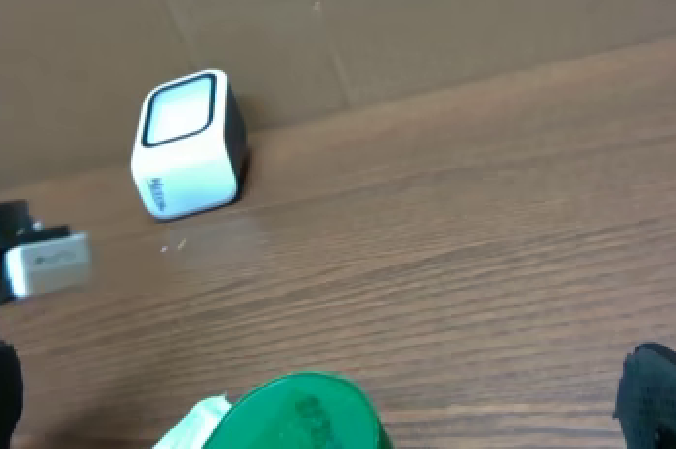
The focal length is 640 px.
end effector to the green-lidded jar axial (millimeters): 76
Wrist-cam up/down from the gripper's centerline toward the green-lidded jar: down
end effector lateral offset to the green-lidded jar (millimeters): left by 8
